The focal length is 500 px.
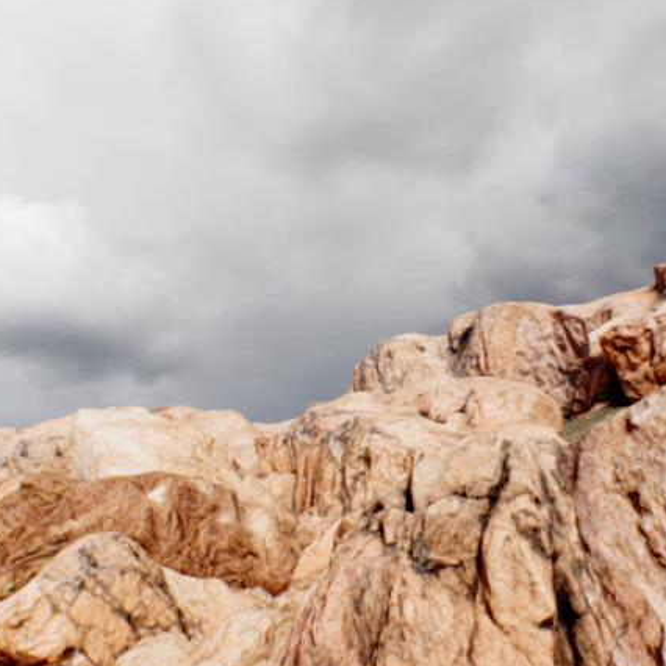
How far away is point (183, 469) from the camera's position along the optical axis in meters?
52.7

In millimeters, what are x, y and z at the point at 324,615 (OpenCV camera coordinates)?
(-141, 9346, 17276)

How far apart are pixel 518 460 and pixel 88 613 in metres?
28.4

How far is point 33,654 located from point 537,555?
1147 inches

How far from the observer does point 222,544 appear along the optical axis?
142 ft

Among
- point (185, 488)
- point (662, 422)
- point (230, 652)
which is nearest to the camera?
point (662, 422)

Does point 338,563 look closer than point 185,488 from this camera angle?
Yes

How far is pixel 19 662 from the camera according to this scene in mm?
30285

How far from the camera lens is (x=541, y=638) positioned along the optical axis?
42.8 feet

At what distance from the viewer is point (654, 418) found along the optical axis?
49.8 feet

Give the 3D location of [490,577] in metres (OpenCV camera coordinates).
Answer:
(4.76, 7.27, 14.81)

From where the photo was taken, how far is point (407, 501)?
73.9 feet

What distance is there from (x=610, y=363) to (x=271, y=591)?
56.8 m

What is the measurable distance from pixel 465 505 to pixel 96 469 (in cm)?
4541

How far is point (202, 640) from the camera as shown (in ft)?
103

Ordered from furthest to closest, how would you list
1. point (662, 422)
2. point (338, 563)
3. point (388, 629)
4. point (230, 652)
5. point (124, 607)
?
1. point (124, 607)
2. point (230, 652)
3. point (338, 563)
4. point (388, 629)
5. point (662, 422)

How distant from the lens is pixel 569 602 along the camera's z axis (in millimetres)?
14490

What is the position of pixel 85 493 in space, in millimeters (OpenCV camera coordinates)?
(-18855, 12382, 42288)

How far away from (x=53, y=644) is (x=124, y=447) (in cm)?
2299

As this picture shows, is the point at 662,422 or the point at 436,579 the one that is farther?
the point at 436,579

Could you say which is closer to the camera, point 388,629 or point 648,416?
point 648,416

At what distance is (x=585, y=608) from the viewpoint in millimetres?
14299

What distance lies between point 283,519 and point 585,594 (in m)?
42.2
